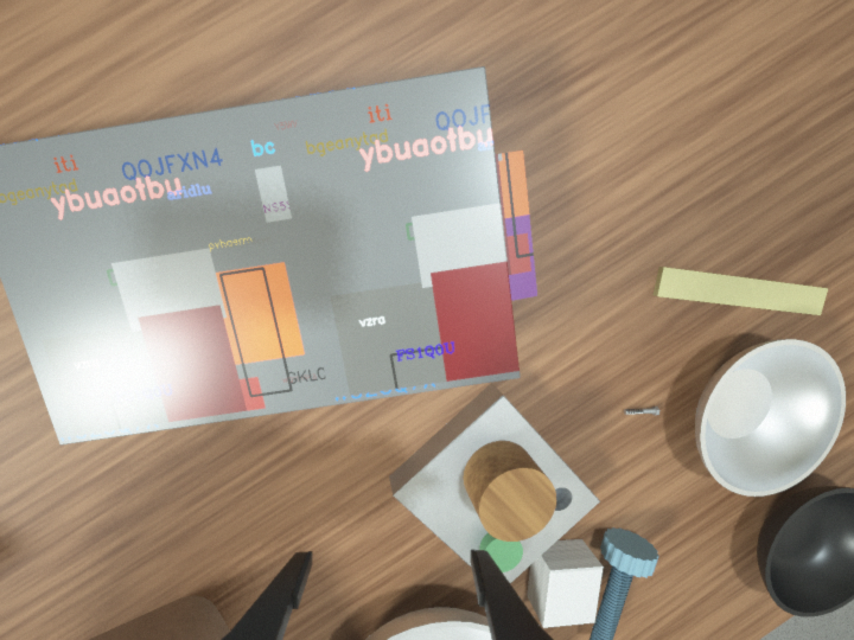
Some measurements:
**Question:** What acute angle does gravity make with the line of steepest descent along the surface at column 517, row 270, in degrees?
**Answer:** 90

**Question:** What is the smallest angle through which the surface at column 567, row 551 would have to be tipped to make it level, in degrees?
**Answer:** 90

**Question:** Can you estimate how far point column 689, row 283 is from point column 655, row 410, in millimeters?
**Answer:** 71

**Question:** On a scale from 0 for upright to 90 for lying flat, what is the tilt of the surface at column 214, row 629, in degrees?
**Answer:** 0

